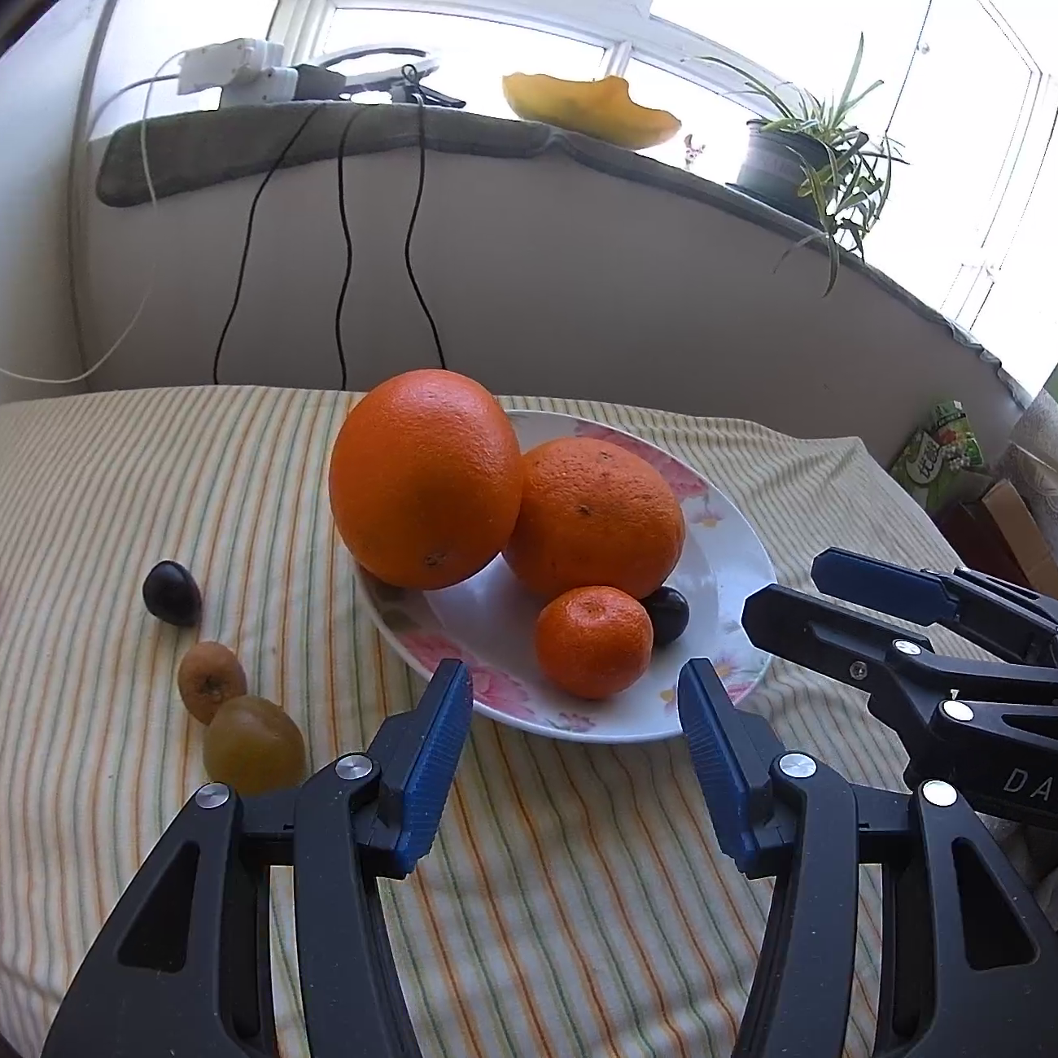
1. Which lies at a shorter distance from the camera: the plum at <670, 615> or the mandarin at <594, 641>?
The closer one is the mandarin.
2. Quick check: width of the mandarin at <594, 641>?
37 millimeters, roughly.
